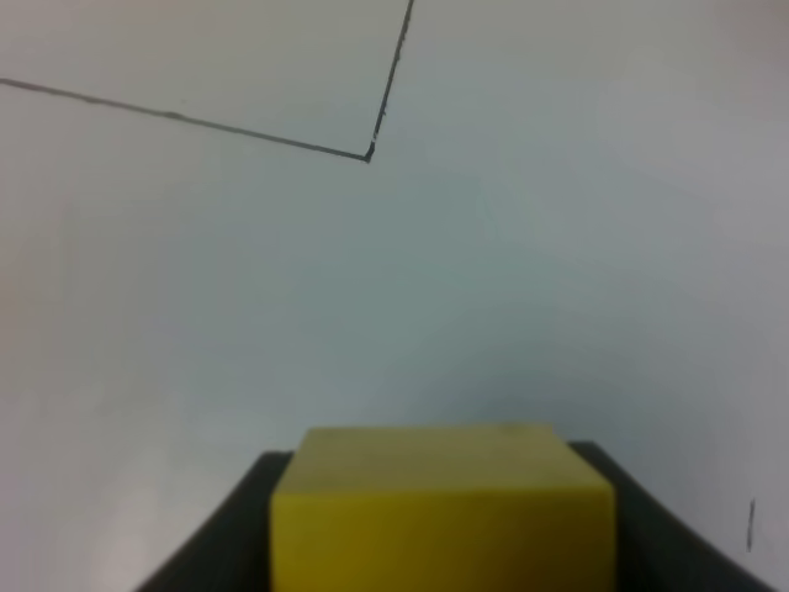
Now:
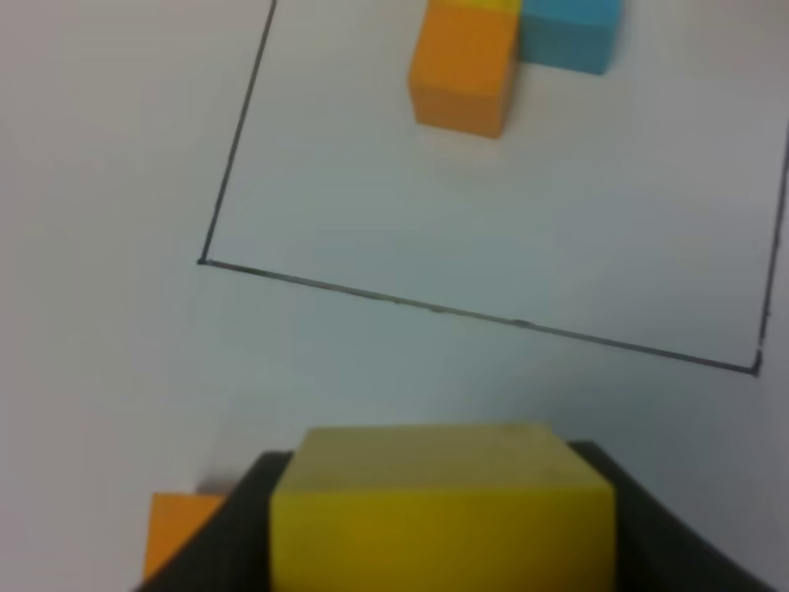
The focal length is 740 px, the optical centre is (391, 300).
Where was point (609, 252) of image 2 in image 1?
[256, 56]
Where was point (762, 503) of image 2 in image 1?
on the gripper
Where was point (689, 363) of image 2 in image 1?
[315, 151]
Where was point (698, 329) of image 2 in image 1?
[325, 124]
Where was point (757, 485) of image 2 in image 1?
on the gripper
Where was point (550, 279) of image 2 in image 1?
[202, 77]
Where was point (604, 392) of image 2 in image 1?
[241, 175]
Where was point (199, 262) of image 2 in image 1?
out of view
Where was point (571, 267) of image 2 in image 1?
[221, 67]
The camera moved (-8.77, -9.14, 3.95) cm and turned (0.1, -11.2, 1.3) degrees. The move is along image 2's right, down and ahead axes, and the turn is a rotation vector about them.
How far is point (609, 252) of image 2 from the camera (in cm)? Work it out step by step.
Match in image 1: (256, 56)
Lens distortion: small
Without the rotation = (256, 56) rotated by (-0.1, 11.2, -1.3) degrees = (397, 63)
Parallax in x = 397 - 609 = -212 px
Pixels from centre = 397 - 391 = 6 px
Depth = (focal length * move right - pixels from centre * move ahead) / parallax = (740 * (-8.77) - 6 * 3.95) / (-212) = (-6489.8 - 23.7) / (-212) = -6513.5 / (-212) = 30.7 cm
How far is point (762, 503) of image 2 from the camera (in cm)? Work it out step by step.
Match in image 1: it moves with the camera, so can't triangulate
Estimated depth ~ 9.9 cm
